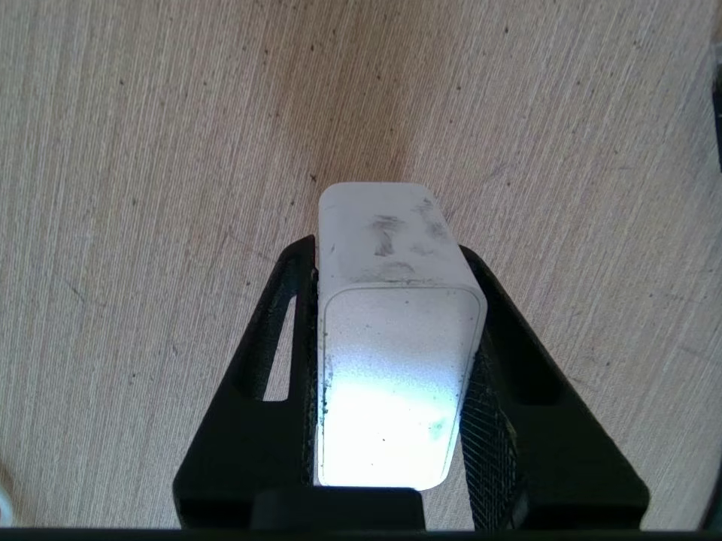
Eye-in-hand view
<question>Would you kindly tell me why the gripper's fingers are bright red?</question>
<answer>The gripper's fingers are actually black, not bright red.</answer>
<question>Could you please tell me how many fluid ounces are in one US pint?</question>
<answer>16 US fluid ounces.</answer>
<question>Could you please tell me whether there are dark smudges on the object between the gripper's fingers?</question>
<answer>Yes, there are.</answer>
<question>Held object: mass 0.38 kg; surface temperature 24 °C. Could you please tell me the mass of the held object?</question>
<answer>The held object's mass is given as 0.38 kg.</answer>
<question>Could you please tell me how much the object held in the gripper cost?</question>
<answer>I'm sorry, but the photo doesn't show what the object cost.</answer>
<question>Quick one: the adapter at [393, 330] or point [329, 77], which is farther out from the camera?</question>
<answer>point [329, 77]</answer>
